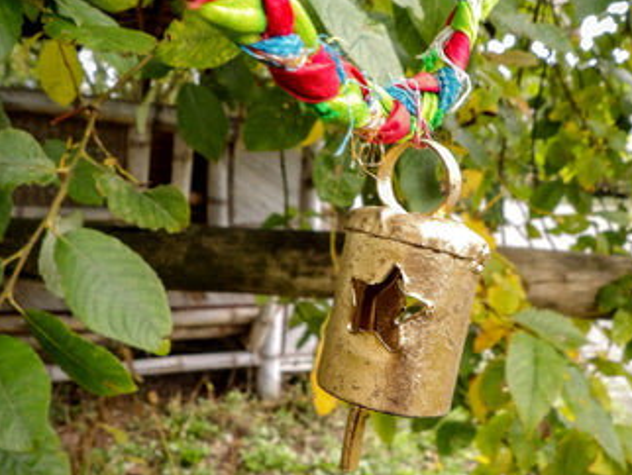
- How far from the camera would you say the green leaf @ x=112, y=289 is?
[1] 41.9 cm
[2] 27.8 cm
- [2]
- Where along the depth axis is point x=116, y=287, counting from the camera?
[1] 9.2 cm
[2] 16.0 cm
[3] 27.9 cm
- [3]
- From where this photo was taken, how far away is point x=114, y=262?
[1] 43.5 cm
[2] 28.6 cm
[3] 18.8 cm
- [2]
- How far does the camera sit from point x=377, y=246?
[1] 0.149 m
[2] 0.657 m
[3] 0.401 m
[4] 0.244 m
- [4]
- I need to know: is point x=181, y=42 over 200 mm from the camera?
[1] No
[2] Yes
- [2]
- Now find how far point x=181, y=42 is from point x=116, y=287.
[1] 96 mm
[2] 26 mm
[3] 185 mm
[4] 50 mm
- [1]
